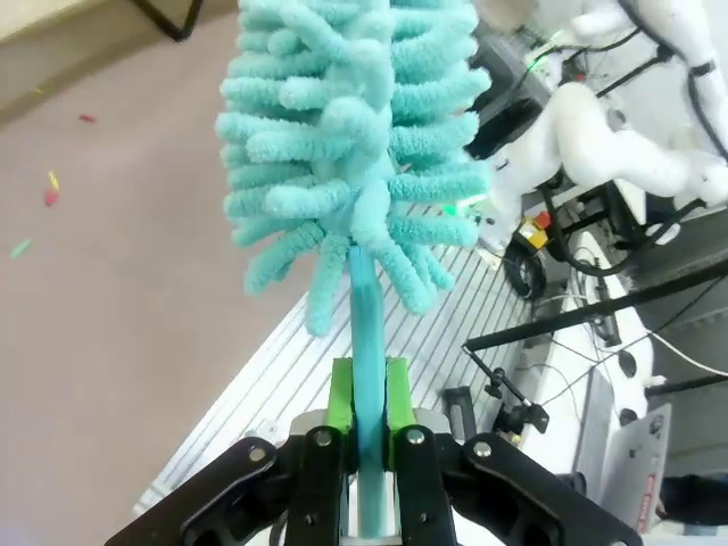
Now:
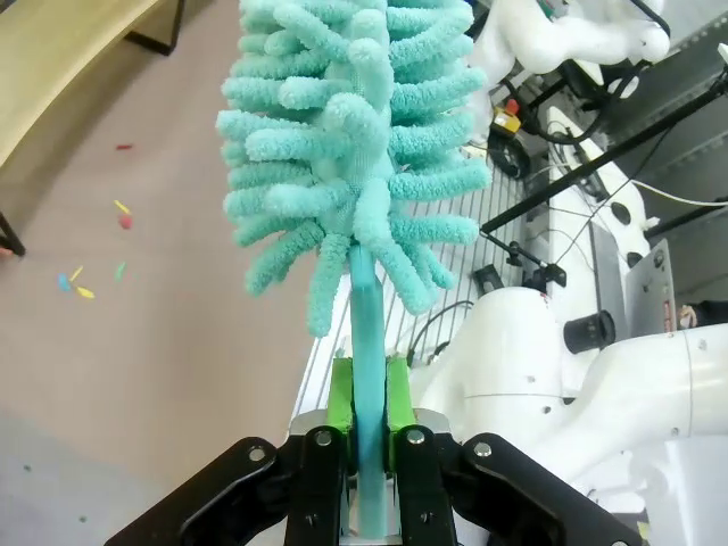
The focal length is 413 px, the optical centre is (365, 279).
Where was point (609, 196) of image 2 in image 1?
[621, 343]
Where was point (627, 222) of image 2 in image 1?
[631, 374]
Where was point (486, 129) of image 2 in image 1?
[507, 235]
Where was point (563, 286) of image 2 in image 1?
[542, 432]
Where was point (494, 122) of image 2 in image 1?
[518, 231]
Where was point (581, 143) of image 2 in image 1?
[606, 278]
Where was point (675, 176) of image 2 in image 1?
[690, 336]
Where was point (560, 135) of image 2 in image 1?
[586, 264]
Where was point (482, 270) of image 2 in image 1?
[455, 390]
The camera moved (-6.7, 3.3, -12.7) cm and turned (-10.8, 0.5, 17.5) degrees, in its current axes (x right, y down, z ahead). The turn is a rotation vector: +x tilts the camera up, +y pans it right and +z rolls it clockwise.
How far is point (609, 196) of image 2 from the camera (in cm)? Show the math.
In image 1: (621, 343)
Lens distortion: too large to triangulate
Estimated depth ≈ 115.1 cm
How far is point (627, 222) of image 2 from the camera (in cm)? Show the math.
In image 1: (631, 374)
Lens distortion: too large to triangulate
Estimated depth ≈ 121.0 cm
